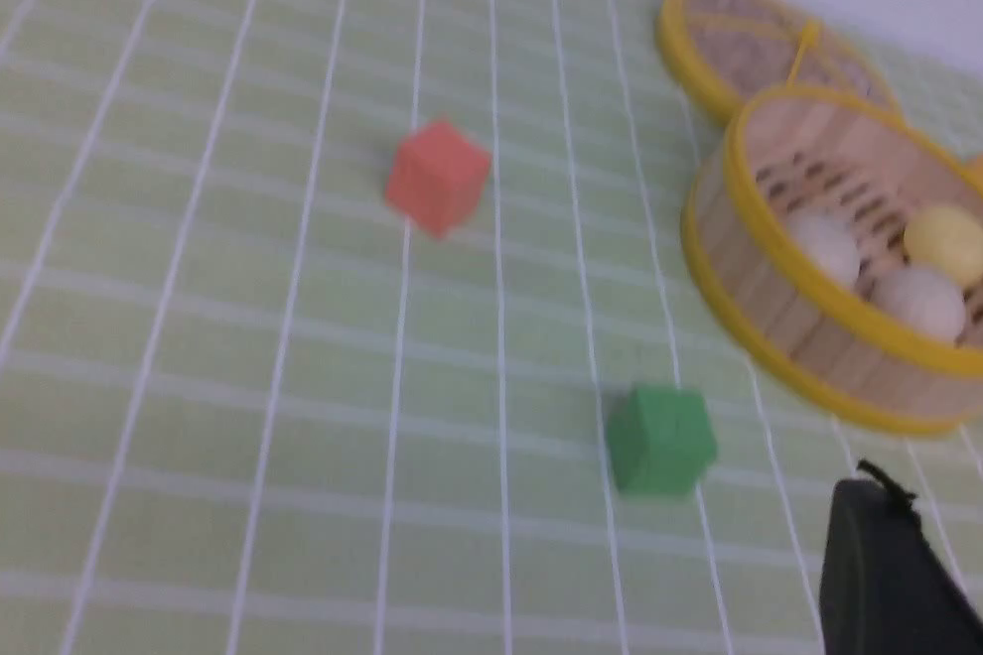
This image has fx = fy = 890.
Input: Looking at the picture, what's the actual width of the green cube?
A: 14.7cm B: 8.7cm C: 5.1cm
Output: C
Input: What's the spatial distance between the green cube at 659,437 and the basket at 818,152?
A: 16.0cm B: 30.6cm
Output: B
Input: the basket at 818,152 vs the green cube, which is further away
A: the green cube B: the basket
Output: B
